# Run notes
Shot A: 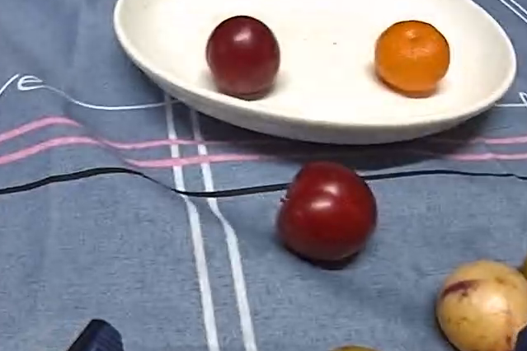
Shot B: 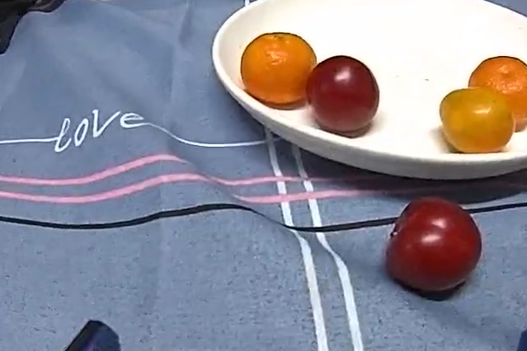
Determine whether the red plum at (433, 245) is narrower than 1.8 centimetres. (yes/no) No
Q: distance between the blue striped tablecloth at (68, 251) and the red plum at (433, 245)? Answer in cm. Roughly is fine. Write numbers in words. Sixteen centimetres
